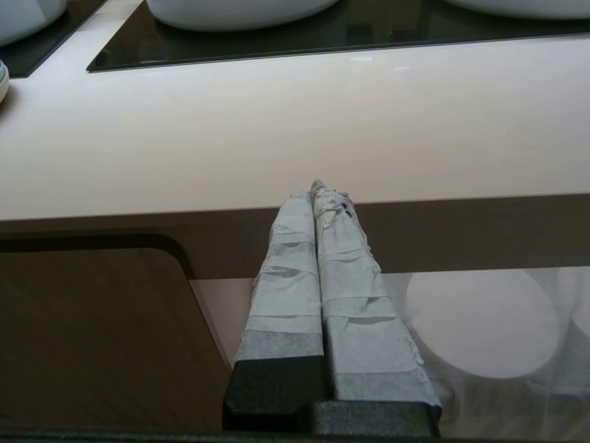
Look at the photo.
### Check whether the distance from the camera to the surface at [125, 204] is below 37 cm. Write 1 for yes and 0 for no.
1

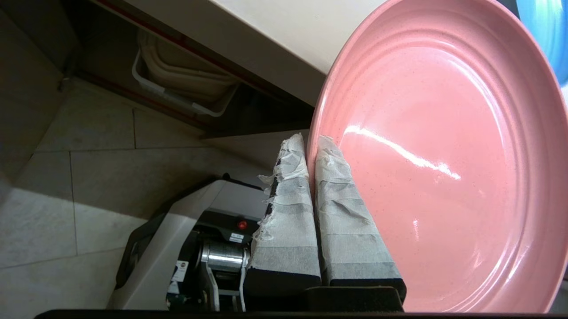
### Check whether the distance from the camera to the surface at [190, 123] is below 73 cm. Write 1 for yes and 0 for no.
0

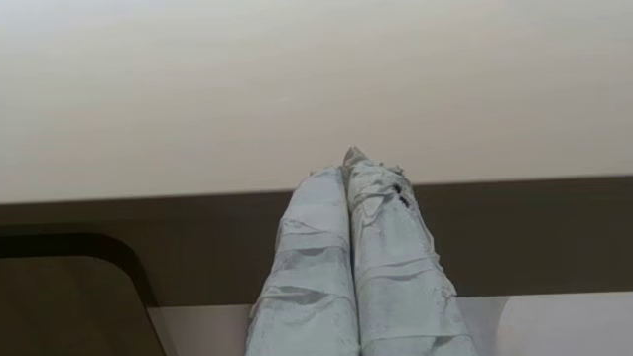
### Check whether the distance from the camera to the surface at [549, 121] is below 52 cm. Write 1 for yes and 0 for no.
1

